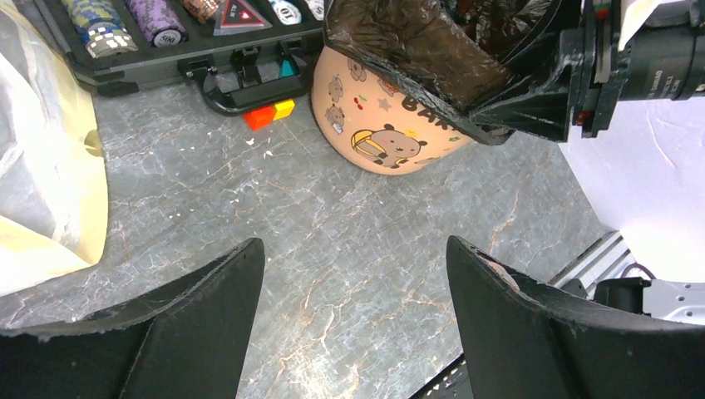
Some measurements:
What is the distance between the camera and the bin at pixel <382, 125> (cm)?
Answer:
38.4 cm
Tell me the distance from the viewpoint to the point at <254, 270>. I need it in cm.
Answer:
13.6 cm
